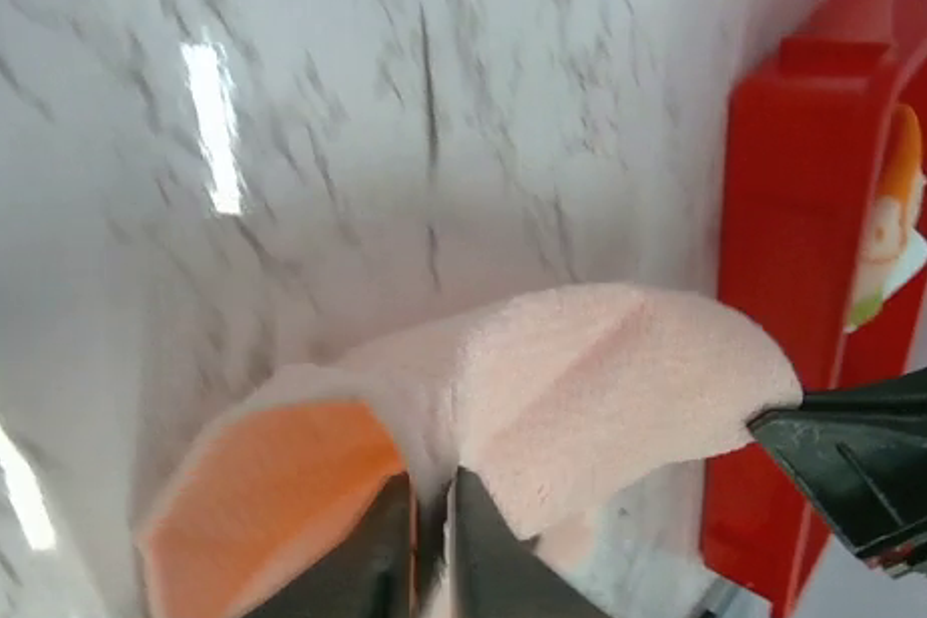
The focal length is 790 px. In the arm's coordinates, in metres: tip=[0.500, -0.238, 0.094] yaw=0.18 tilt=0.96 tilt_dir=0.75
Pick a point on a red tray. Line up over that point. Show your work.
Red tray: pixel (903, 33)
Where the gripper would land: (195, 379)
Error right in the image ≈ 0.372 m
Error up in the image ≈ 0.077 m
Image right, in the arm's axes = (cos(yaw), sin(yaw)) = (cos(0.18), sin(0.18)) = (0.984, 0.179)
Image up, in the arm's axes = (-sin(yaw), cos(yaw)) = (-0.179, 0.984)
Move = error right * image right + error up * image up = 0.372 * (0.984, 0.179) + 0.077 * (-0.179, 0.984) = (0.352, 0.142) m
Goal = tip + move = (0.500, -0.238) + (0.352, 0.142) = (0.852, -0.096) m
Distance to move = sqrt(0.352^2 + 0.142^2) = 0.380 m
Already lined up (within 0.02 m)? 0.380 >= 0.02, so no
